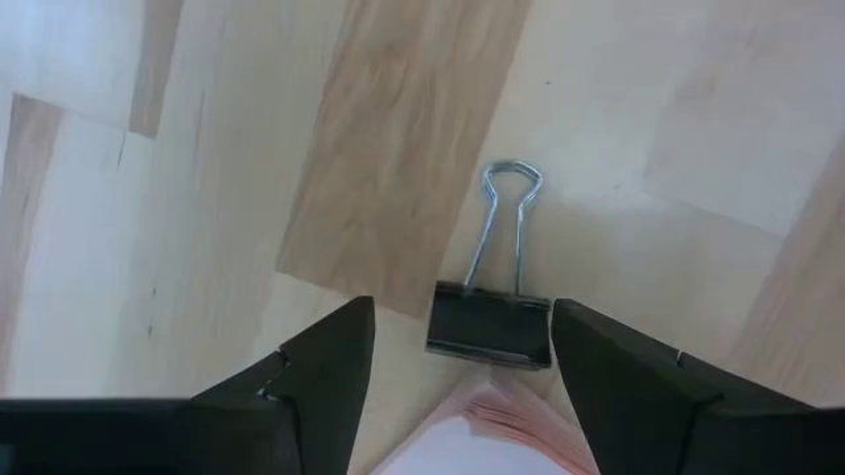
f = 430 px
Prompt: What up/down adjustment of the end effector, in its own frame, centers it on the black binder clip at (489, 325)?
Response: 0.9 centimeters down

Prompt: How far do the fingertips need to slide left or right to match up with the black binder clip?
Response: 0.8 centimeters right

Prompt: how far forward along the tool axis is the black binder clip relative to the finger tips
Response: 1.0 centimeters

